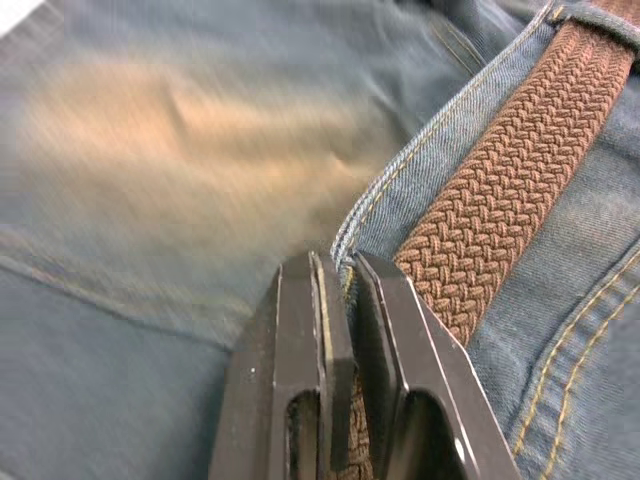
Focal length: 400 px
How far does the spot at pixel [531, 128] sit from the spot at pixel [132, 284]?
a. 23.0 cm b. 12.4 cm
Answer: b
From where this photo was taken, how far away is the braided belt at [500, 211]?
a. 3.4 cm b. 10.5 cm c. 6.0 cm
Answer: b
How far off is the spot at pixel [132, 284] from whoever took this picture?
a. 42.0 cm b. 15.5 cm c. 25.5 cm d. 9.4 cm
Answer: d
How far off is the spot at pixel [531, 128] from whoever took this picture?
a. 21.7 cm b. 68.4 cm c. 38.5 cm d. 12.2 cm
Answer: d
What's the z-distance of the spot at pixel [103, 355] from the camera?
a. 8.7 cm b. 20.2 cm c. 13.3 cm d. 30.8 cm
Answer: a
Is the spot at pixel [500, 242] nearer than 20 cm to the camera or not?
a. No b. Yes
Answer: b
